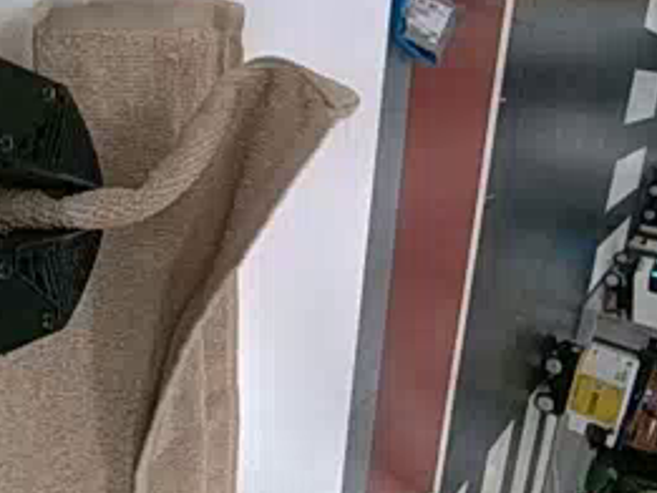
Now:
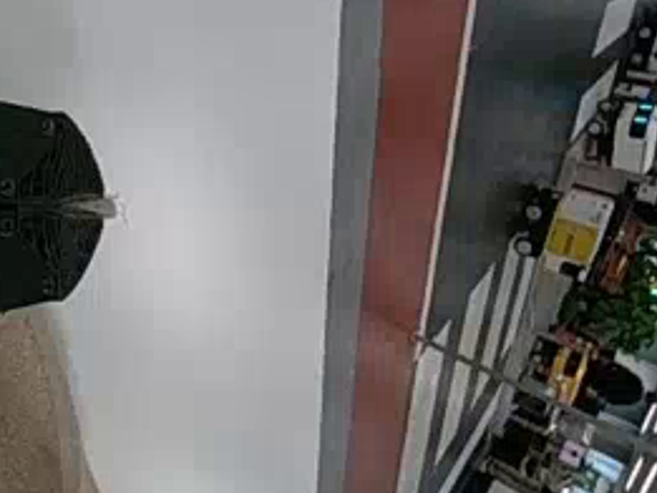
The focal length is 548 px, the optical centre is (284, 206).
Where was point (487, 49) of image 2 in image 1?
[502, 198]
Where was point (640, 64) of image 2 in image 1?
[653, 219]
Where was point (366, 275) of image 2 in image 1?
[376, 426]
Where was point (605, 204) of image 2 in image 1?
[630, 362]
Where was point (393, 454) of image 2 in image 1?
out of view
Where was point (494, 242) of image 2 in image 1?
[513, 396]
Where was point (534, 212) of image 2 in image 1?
[555, 365]
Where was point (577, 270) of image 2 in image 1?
[604, 433]
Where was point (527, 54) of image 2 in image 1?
[541, 205]
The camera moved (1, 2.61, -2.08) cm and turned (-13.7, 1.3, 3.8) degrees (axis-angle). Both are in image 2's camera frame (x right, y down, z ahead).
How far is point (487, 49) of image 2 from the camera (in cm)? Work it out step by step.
Match in image 1: (502, 198)
Lens distortion: small
Without the rotation = (502, 198) rotated by (13.7, -1.3, -3.8) degrees = (490, 50)
Disparity in x = 490 - 487 = 3 px, too small to triangulate
Depth by eye ≈ 310.5 cm
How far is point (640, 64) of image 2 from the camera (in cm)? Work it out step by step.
Match in image 1: (653, 219)
Lens distortion: small
Without the rotation = (653, 219) rotated by (13.7, -1.3, -3.8) degrees = (641, 62)
Disparity in y = 62 - 64 = -2 px, too small to triangulate
Depth by eye ≈ 790.4 cm
